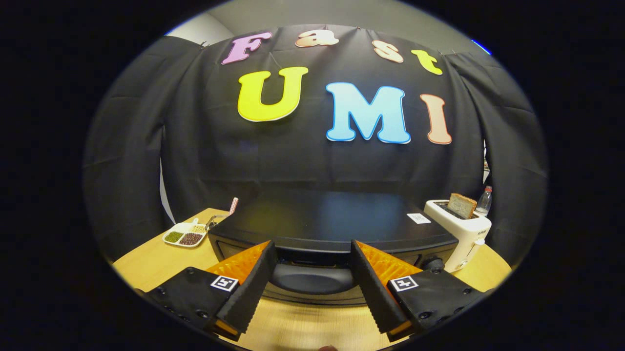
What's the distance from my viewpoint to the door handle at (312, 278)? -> 112mm or so.
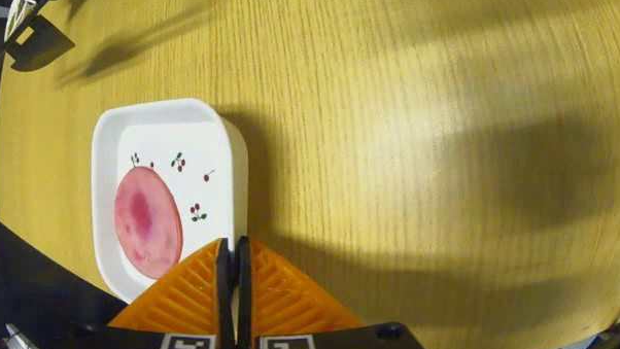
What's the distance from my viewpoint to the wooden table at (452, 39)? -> 124mm or so.
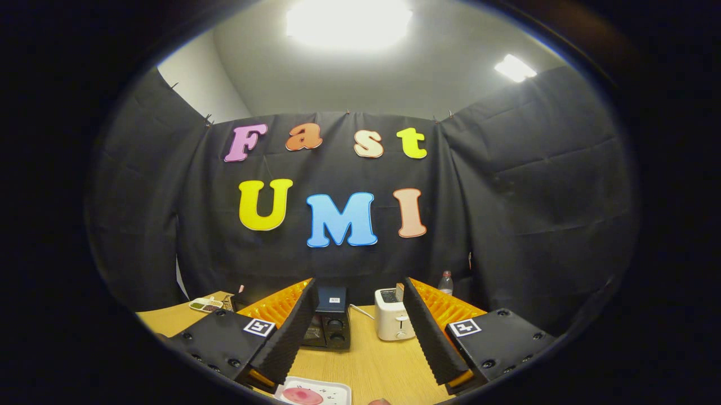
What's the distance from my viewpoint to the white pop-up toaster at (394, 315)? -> 401mm or so.
